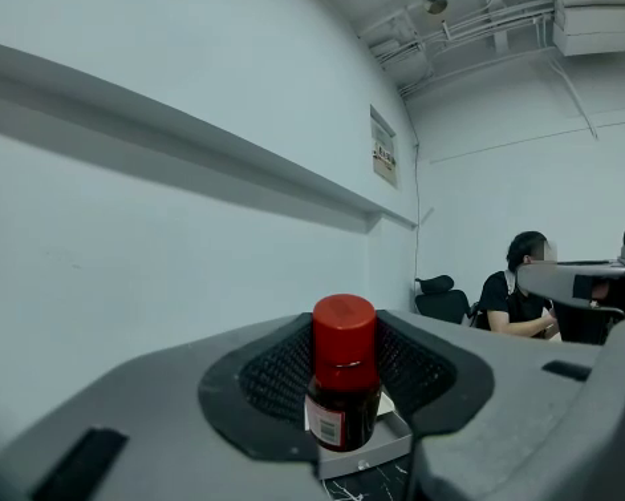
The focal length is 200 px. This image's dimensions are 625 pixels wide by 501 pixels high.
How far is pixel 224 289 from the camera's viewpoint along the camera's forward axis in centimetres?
67.7

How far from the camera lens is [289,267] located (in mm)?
881

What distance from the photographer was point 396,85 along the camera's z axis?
1.67m

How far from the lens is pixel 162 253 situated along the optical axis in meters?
0.54

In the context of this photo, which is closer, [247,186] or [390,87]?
[247,186]

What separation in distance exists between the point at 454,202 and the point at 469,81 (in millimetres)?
1436

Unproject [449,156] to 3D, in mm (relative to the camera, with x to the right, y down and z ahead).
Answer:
(1361, -912, 1569)

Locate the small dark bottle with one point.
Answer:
(344, 388)

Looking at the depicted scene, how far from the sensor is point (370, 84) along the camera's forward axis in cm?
119.4

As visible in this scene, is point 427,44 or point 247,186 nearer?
point 247,186

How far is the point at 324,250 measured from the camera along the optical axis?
103.9cm

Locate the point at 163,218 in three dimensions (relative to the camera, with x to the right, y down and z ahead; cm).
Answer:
(-44.5, -7.9, 53.4)

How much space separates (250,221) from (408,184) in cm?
145.4

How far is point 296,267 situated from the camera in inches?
35.70

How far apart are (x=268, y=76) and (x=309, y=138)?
0.29 m

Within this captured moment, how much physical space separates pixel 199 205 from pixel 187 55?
0.46 m

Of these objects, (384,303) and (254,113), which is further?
(384,303)

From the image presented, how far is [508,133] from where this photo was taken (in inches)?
44.66
